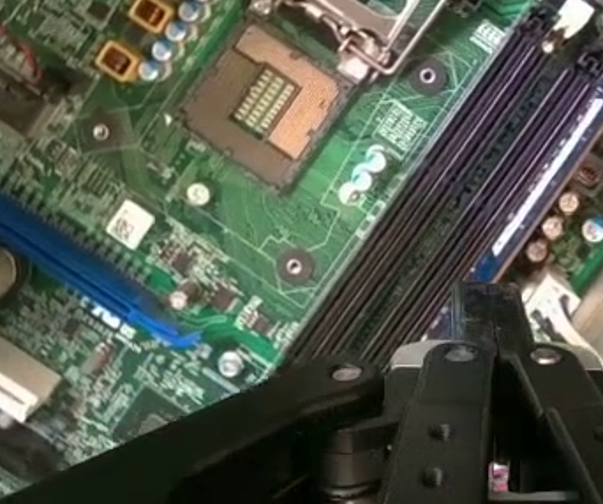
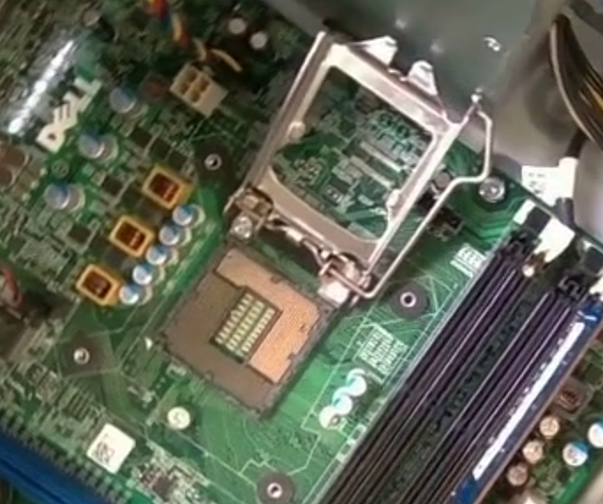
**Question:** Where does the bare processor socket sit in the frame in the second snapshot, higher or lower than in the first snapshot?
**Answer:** lower

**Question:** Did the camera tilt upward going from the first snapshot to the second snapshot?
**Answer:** yes

